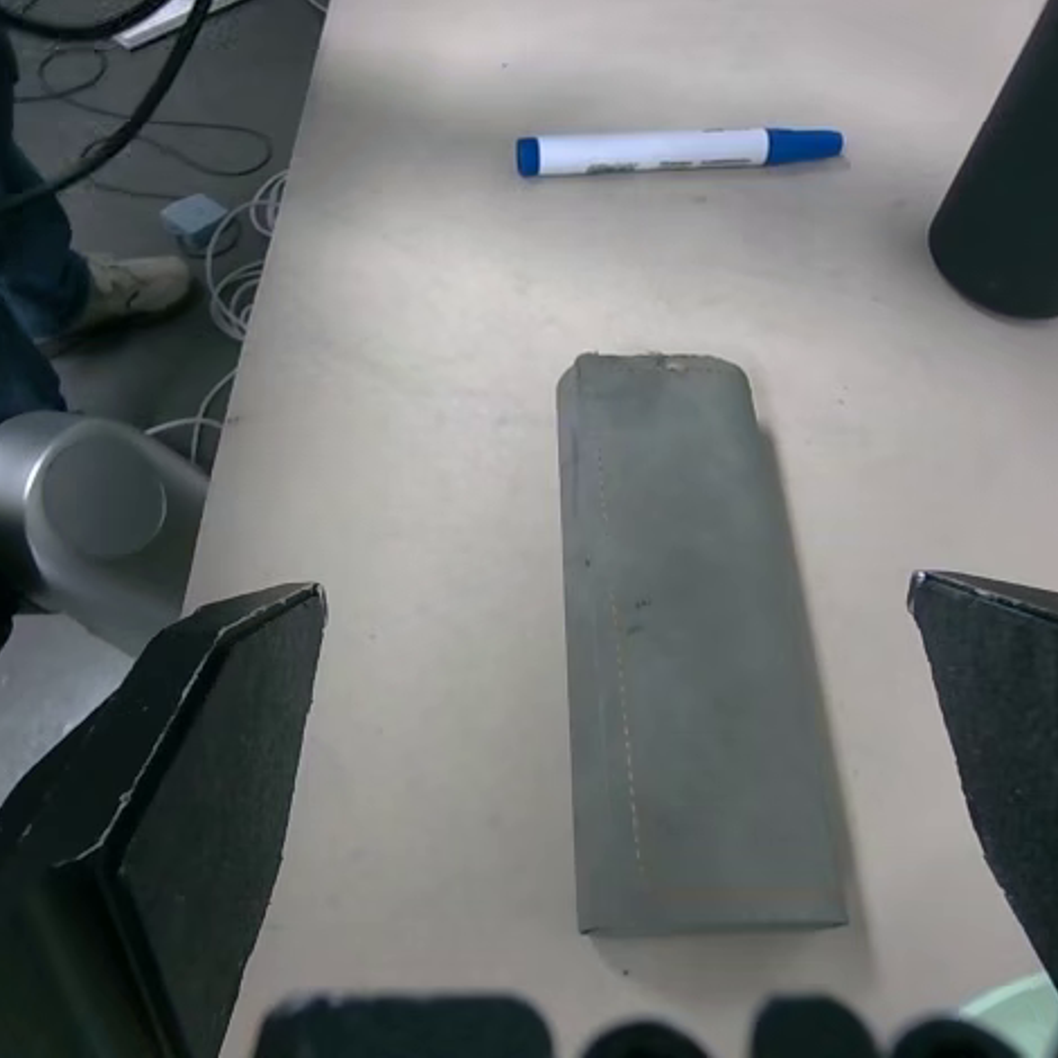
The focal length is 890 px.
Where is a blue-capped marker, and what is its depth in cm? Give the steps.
Position in the image: (719, 147)
Endpoints: (516, 157), (840, 143)
Apparent span = √((840 − 516)² + (157 − 143)²) = 324 px
Physical span ≈ 12.2 cm
Depth = focal length × physical span / apparent span = 890 × 12.2 / 324 = 33.5 cm
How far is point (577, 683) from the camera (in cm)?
21.9
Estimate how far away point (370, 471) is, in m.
0.254
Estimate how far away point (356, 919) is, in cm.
19.7
